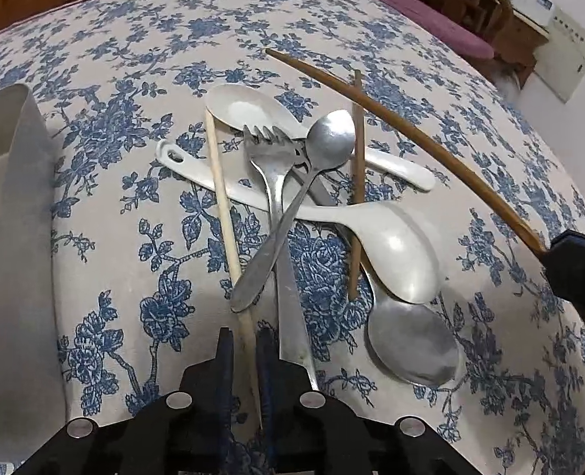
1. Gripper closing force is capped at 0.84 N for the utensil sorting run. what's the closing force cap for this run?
0.84 N
2. How distant is the tablecloth at <403, 59> from the pale chopstick at <222, 200>? Say it as you would aloud.
twelve inches
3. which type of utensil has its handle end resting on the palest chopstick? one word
Spoon
4. How far do you reckon pixel <94, 200> is from the spot at <31, 237>? Say it as you would aloud.
two inches
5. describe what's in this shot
A pile of metal and white plastic spoons, a fork and some chopsticks lies on a floral cloth, with a grey container at the left edge and black gripper parts in view.
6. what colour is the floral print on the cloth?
The floral print is blue.
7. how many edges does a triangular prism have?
A triangular prism has nine edges.
